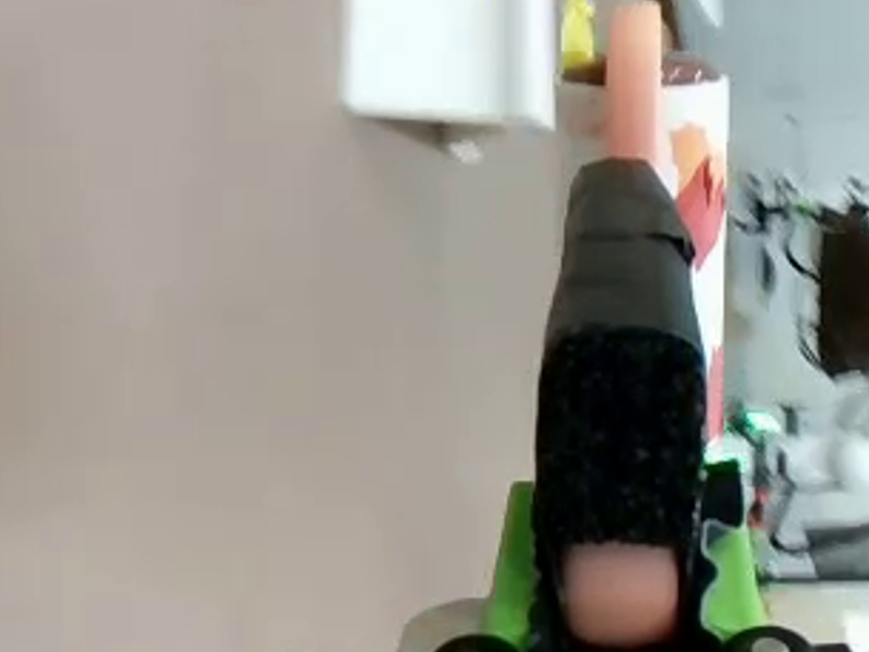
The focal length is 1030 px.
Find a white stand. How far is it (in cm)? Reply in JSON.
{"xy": [448, 9], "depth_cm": 54.0}
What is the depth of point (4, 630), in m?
0.28
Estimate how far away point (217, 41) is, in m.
0.42
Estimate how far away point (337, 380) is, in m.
0.49
